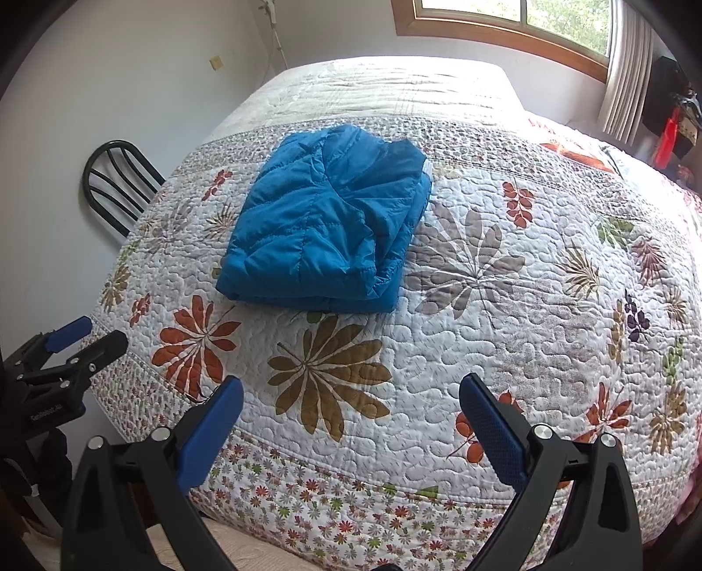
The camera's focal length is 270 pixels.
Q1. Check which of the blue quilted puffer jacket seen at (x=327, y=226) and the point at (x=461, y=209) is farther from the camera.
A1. The point at (x=461, y=209)

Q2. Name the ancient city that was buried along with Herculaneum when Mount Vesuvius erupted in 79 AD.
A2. Pompeii was buried along with Herculaneum in that eruption.

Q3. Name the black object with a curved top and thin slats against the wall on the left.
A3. The back of a chair

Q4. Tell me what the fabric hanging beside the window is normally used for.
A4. It is a curtain, normally used to block light and give privacy.

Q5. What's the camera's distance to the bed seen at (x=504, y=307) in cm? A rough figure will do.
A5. 28 cm

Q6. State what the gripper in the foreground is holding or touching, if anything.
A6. The gripper is open and isn't holding anything.

